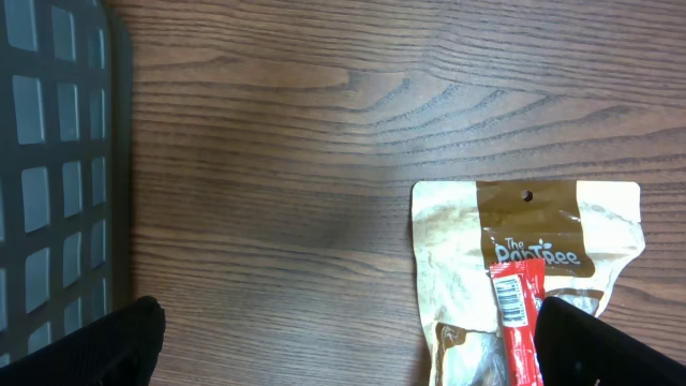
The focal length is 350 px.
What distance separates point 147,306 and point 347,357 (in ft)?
0.694

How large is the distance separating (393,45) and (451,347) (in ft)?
0.699

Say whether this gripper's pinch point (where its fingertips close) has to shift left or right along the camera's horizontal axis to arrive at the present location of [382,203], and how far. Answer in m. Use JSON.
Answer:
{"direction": "right", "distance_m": 0.028}

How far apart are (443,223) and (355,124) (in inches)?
3.54

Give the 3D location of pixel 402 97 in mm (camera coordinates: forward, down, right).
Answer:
(231, -64, 40)

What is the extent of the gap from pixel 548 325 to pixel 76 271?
209 mm

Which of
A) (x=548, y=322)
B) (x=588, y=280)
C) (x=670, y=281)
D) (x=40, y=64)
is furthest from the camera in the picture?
(x=670, y=281)

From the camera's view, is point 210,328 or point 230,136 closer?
point 230,136

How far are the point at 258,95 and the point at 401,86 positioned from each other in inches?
3.74

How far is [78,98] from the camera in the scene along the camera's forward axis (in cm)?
16.8

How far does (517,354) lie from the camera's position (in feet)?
0.744

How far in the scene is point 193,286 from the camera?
25.8 cm

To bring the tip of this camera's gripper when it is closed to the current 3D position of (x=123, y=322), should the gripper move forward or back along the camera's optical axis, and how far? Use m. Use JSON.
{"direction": "back", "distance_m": 0.017}

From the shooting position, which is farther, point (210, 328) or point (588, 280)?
point (210, 328)

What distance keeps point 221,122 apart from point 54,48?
97 mm

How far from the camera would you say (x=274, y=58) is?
0.228m

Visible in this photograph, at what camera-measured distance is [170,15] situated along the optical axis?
0.224 metres

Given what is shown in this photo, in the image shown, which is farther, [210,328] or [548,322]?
[210,328]

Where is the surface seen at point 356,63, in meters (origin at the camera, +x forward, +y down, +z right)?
(0.228, -0.085, 0.009)

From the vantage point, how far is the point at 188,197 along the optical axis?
0.805 ft

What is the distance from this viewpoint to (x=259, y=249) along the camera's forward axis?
252 mm

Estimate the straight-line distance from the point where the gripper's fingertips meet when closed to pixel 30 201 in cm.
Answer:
13.9

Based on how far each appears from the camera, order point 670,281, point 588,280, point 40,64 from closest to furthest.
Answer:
point 40,64 < point 588,280 < point 670,281

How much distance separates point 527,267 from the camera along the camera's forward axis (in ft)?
0.719

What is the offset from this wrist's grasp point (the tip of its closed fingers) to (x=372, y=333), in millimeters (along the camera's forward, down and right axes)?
(168, 72, 23)

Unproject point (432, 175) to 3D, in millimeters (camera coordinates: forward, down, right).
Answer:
(240, -13, 62)

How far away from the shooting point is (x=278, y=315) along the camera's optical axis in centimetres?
26.1
